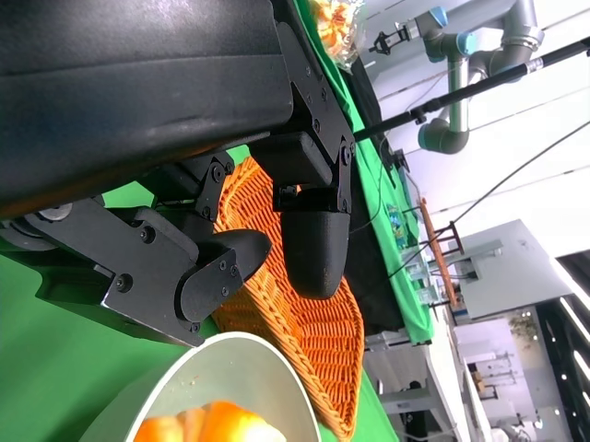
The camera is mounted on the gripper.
the spot at (430, 226) z distance from camera (inches):
45.8
the basket located at (314, 331)–the spot at (560, 89) distance (inches):
65.9
distance the spot at (430, 226) to the spot at (548, 44) (inches):
38.8
the spot at (421, 27)/the basket located at (314, 331) farther from lens:
spot at (421, 27)
depth at the spot at (548, 44) (inches):
56.9
camera range to the spot at (304, 251) (inches):
6.0
depth to the spot at (502, 390) (inches):
220.1
